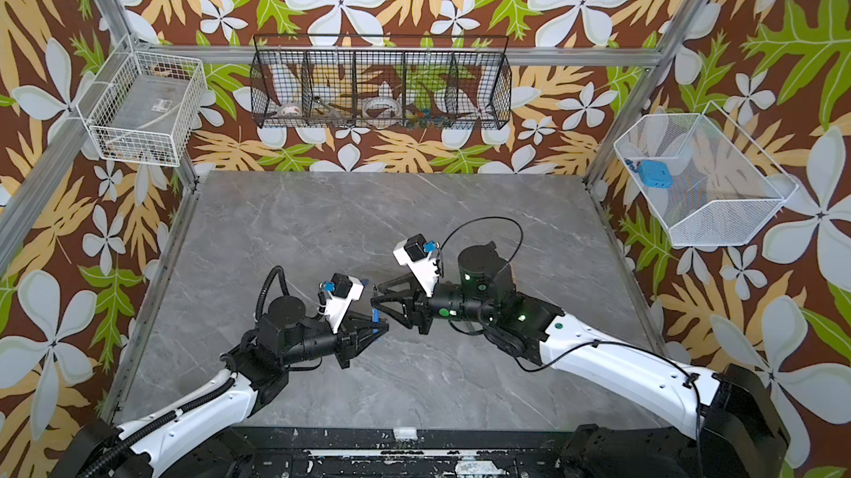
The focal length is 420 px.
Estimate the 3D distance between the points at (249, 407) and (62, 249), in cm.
45.8
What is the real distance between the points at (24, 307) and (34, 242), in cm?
10.4
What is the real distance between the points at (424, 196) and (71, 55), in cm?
85.2
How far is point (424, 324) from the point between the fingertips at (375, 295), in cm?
11.0
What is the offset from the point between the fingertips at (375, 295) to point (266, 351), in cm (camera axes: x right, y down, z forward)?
-16.8, 7.5, -7.0
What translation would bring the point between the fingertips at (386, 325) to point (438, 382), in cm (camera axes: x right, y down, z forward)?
11.2, 14.5, 11.1
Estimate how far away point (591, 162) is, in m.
1.229
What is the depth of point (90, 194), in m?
0.826
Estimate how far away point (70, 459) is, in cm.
42.8
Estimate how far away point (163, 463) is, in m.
0.465
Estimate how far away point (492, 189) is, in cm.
121.9
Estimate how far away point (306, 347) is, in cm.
67.7
